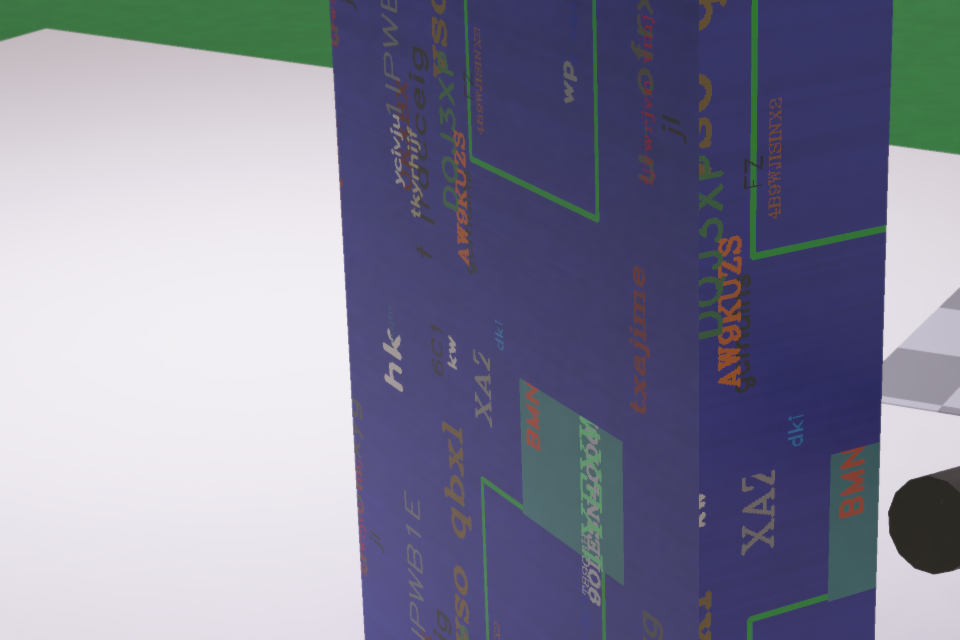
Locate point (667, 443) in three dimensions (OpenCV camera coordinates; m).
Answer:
(0.044, 0.029, 0.541)

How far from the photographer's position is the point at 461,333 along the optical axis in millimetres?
629

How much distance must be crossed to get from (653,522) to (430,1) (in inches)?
6.01

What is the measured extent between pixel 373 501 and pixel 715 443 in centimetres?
19.8

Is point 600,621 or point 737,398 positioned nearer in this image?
point 737,398

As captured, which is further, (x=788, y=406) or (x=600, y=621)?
(x=600, y=621)

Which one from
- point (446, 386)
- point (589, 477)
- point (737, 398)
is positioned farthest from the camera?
point (446, 386)

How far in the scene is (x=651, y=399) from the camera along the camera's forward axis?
0.544 meters

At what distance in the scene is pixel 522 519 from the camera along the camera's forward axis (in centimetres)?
61.7

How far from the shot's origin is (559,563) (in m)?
0.603

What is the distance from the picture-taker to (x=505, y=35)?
0.574 m

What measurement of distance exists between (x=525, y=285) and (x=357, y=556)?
247mm

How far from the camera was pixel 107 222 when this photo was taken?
1.196 m

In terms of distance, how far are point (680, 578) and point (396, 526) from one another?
164mm

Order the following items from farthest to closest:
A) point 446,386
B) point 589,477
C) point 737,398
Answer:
point 446,386, point 589,477, point 737,398

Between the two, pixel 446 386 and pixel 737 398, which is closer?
pixel 737 398

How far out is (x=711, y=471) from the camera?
1.748 ft

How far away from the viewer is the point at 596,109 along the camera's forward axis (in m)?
0.541

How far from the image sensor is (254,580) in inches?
31.38

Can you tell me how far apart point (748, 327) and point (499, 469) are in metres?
0.119

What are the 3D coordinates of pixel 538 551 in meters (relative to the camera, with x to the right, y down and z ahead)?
(0.016, 0.061, 0.613)

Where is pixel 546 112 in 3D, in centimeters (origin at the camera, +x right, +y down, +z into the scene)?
(1.6, -5.1, 56.3)

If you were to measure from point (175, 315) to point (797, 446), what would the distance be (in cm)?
55.7
